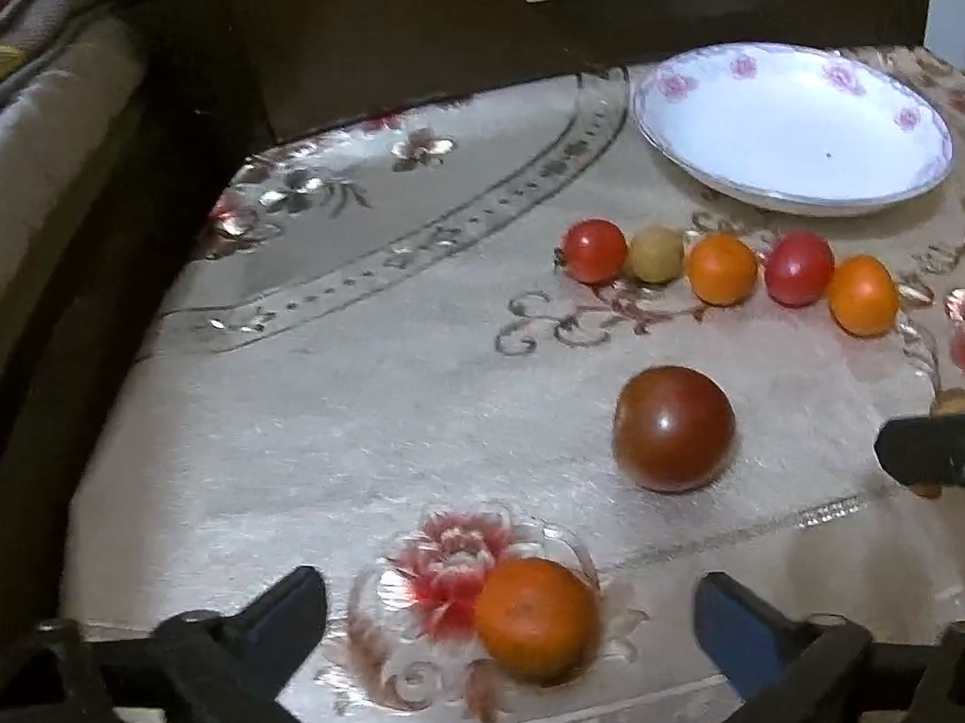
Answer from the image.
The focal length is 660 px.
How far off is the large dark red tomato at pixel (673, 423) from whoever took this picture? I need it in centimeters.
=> 20 cm
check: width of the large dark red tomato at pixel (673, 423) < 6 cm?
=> yes
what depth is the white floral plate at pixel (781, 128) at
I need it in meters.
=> 0.33 m
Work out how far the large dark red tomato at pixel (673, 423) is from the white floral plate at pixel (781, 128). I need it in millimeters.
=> 242 mm
